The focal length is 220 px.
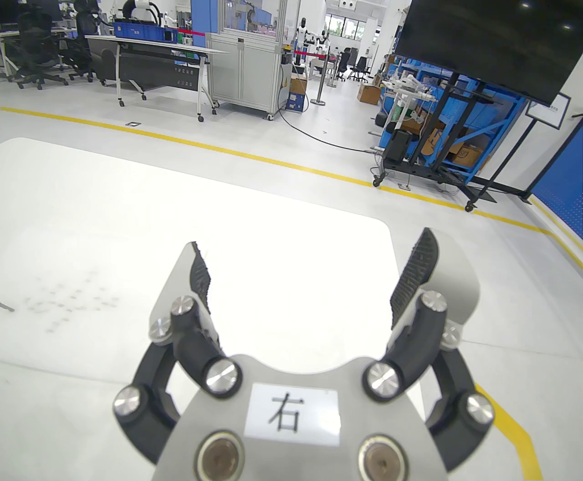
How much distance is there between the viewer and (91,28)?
2.629 metres

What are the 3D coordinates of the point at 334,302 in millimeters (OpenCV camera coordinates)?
(62, 111, 330)

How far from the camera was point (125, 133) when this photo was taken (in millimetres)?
2007

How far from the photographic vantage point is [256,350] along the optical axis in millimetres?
264

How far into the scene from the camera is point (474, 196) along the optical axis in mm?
1949

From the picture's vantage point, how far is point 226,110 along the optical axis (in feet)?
9.574

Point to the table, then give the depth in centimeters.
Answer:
(136, 204), 40.2 centimeters

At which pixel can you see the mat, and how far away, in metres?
[113,327], 0.250 metres

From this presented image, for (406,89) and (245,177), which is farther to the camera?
(406,89)

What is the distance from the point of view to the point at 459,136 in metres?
2.205

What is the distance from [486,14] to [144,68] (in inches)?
131.05

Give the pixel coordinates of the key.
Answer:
(5,307)

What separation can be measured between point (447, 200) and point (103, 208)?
98.27 inches

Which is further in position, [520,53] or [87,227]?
[520,53]

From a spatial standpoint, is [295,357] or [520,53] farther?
[520,53]

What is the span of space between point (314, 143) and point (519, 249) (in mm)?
2183

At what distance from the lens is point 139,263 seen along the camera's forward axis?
31.7 centimetres

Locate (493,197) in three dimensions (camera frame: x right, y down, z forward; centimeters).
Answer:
(215.0, -33.3, 227.4)

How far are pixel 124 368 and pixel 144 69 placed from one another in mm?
3421

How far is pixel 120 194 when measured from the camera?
1.352 feet
